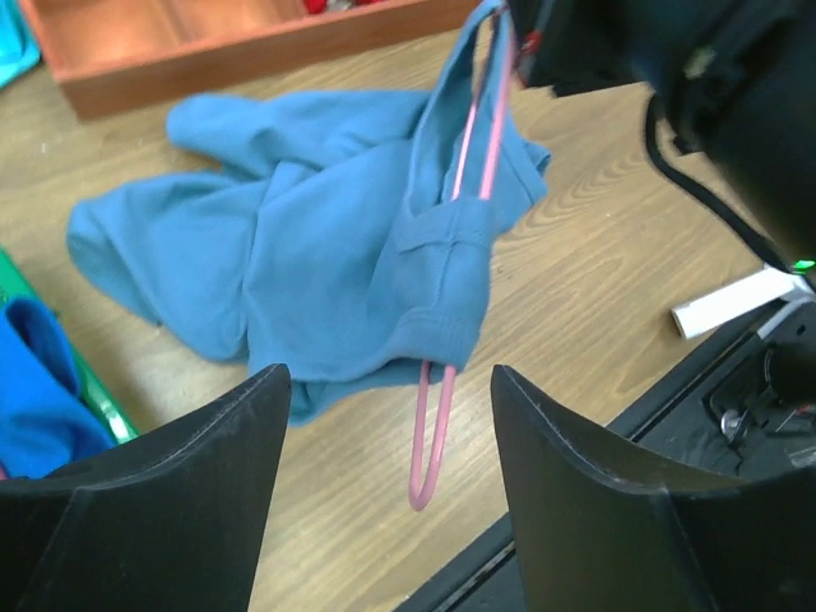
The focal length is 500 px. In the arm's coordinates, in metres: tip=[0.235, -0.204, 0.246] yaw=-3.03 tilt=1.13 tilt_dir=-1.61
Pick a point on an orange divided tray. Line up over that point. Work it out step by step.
Orange divided tray: at (182, 56)
Where the gripper would land: (315, 407)
Offset right in the picture ≈ -0.102 m
Offset up in the picture ≈ 0.234 m
Picture right, in the arm's axes = (cos(yaw), sin(yaw)) = (cos(-3.03), sin(-3.03)) = (-0.994, -0.111)
Picture up, in the arm's axes = (-sin(yaw), cos(yaw)) = (0.111, -0.994)
Move = offset right × picture right + offset up × picture up = -0.102 × (-0.994, -0.111) + 0.234 × (0.111, -0.994) = (0.127, -0.221) m
New position = tip + move = (0.235, -0.204) + (0.127, -0.221) = (0.362, -0.425) m
Length of the move = √(0.127² + (-0.221)²) = 0.255 m
Lined up already (within 0.02 m)? 0.255 ≥ 0.02, so no
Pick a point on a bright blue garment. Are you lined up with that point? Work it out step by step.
Bright blue garment: at (324, 255)
Where the gripper would land: (315, 407)
Offset right in the picture ≈ 0.002 m
Offset up in the picture ≈ 0.105 m
Picture right, in the arm's axes = (cos(yaw), sin(yaw)) = (cos(-3.03), sin(-3.03)) = (-0.994, -0.111)
Picture up, in the arm's axes = (-sin(yaw), cos(yaw)) = (0.111, -0.994)
Move = offset right × picture right + offset up × picture up = 0.002 × (-0.994, -0.111) + 0.105 × (0.111, -0.994) = (0.010, -0.105) m
New position = tip + move = (0.235, -0.204) + (0.010, -0.105) = (0.245, -0.309) m
Length of the move = √(0.010² + (-0.105)²) = 0.105 m
Lined up (within 0.02 m)? 0.105 ≥ 0.02, so no
